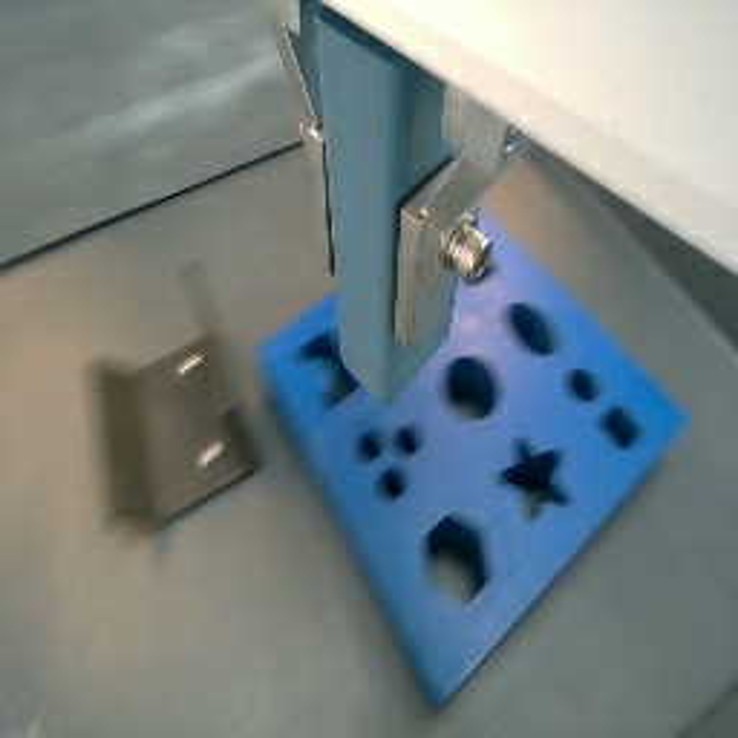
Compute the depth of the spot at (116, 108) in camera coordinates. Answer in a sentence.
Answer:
Looking through the camera, the spot at (116, 108) is about 533 mm away.
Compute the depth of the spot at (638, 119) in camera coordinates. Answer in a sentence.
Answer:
Looking through the camera, the spot at (638, 119) is about 63 mm away.
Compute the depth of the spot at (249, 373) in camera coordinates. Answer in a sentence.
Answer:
Looking through the camera, the spot at (249, 373) is about 412 mm away.
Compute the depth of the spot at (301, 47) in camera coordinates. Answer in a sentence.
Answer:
Looking through the camera, the spot at (301, 47) is about 121 mm away.
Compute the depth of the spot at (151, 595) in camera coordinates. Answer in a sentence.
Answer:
Looking through the camera, the spot at (151, 595) is about 330 mm away.
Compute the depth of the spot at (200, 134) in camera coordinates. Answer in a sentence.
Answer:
Looking through the camera, the spot at (200, 134) is about 526 mm away.
